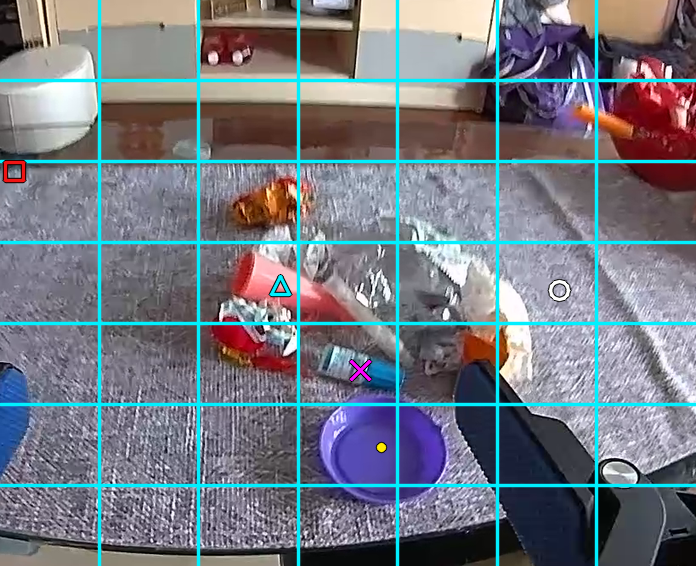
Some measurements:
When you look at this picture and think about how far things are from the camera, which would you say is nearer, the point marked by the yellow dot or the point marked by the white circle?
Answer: The point marked by the yellow dot
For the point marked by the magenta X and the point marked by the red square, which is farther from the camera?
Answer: The point marked by the red square
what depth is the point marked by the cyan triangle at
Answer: ~34.8 centimeters
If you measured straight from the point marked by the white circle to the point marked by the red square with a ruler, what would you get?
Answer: ~57.5 centimeters
